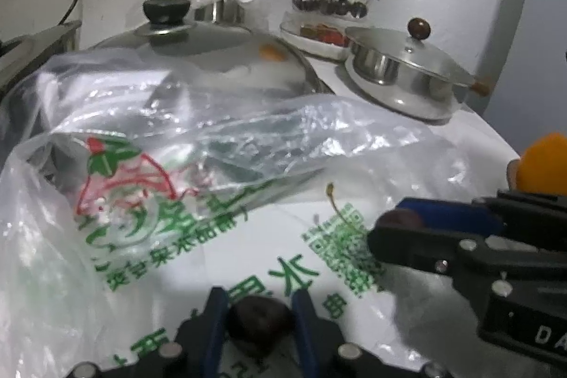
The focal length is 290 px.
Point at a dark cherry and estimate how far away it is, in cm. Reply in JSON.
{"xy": [258, 321], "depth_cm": 10.5}
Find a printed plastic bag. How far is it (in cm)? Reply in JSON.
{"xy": [146, 185], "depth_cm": 13.0}
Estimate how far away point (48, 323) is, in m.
0.103
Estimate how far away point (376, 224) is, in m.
0.123
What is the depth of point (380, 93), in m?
0.261
